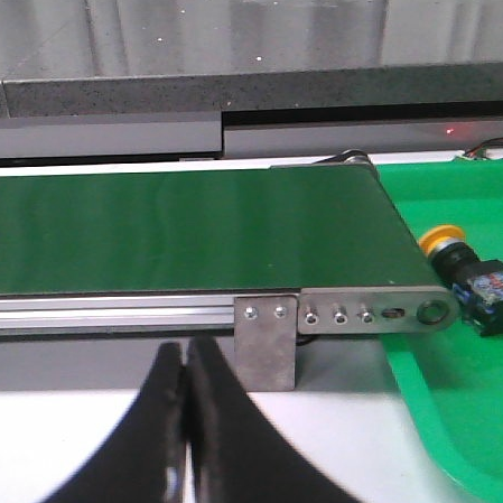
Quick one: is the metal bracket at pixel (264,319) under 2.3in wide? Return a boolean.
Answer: true
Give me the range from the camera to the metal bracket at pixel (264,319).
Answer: 11.6in
